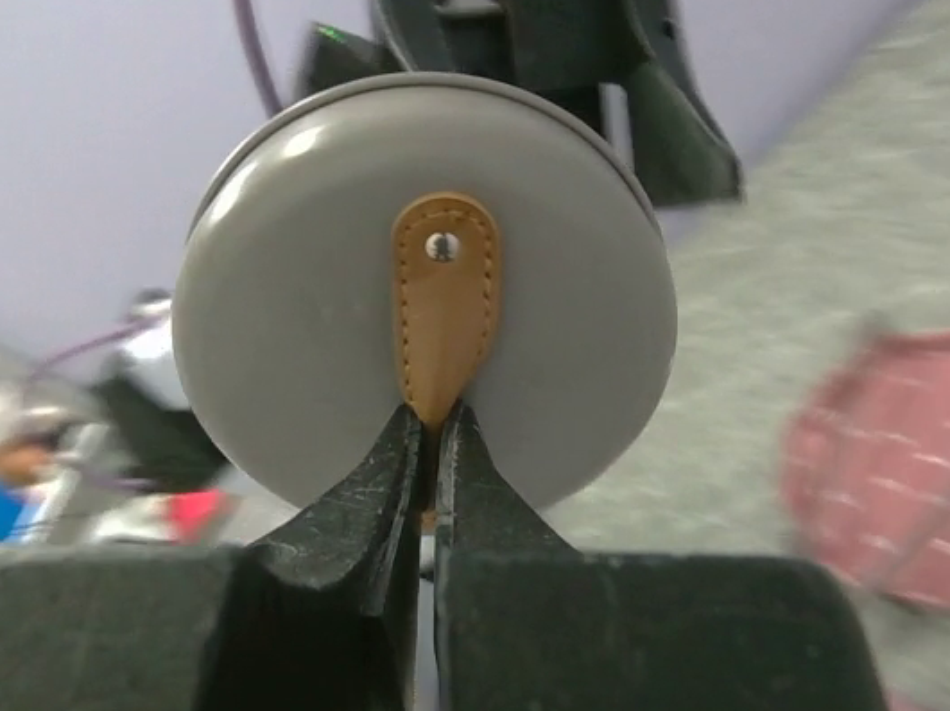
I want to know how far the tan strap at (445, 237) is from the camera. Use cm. The depth is 12.3 cm.
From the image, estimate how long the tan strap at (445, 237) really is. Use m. That's around 0.043 m.
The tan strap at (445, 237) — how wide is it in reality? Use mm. The tan strap at (445, 237): about 19 mm.
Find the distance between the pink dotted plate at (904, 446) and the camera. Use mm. Looks like 487 mm.
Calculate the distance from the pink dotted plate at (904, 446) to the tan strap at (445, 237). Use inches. I'd say 19.2 in.
